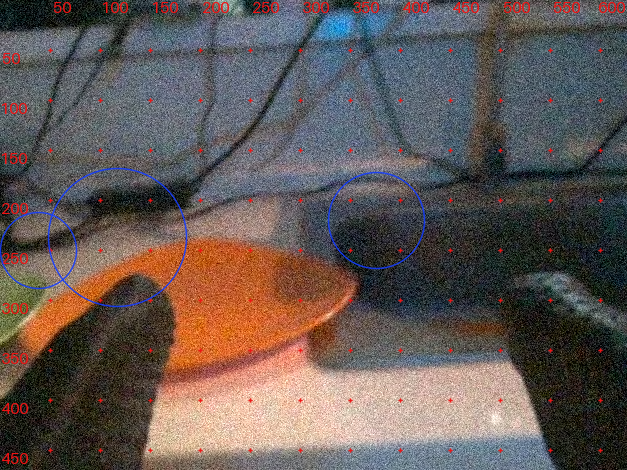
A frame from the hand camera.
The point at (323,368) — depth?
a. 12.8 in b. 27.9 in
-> a
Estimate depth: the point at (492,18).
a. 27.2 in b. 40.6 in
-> a
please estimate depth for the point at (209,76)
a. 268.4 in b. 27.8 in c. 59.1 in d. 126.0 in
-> b
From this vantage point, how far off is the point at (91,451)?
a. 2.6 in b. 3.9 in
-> a
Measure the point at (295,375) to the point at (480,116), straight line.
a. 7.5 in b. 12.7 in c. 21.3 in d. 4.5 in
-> c
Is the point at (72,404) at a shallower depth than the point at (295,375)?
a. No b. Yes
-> b
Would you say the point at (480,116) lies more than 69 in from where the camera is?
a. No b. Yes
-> a
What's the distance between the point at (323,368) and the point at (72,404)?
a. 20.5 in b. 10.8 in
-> b
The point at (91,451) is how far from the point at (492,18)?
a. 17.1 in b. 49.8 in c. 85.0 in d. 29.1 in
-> d
